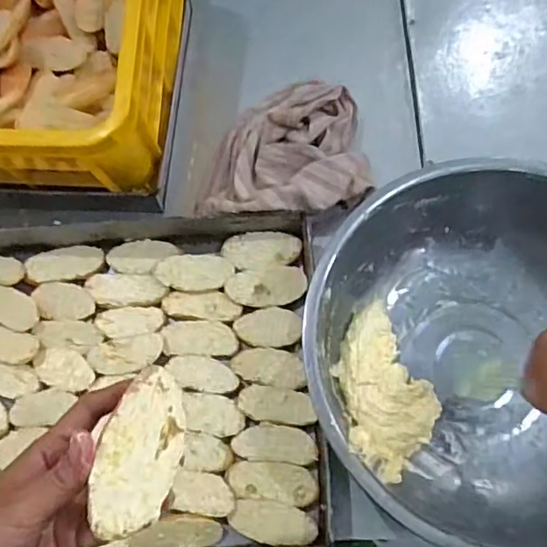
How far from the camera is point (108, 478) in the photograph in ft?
0.891

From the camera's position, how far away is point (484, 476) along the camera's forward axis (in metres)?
0.574

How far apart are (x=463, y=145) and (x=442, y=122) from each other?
4.4cm

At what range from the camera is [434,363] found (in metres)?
0.626

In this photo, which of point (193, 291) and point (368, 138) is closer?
point (193, 291)

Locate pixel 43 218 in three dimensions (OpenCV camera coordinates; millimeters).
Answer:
(-306, -73, 719)

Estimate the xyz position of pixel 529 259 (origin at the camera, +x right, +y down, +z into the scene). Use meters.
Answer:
(0.301, -0.016, 0.636)

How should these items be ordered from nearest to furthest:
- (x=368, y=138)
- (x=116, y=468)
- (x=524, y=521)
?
(x=116, y=468) → (x=524, y=521) → (x=368, y=138)

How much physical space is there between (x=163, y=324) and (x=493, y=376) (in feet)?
1.231

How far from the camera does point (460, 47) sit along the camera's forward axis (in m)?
0.803

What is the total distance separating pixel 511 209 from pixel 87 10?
22.26 inches

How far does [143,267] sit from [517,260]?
45.1 centimetres

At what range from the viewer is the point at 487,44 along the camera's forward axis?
2.655 feet

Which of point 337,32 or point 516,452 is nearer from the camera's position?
point 516,452

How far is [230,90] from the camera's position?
775 mm

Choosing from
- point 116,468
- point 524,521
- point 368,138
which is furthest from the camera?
point 368,138

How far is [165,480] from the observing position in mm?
287

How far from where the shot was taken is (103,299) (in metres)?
0.641

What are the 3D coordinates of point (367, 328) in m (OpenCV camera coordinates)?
(0.106, 0.062, 0.611)

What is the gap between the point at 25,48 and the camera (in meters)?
0.662

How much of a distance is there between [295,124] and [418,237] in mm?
213

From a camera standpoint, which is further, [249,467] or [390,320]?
[390,320]

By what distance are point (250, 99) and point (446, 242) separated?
1.111 ft
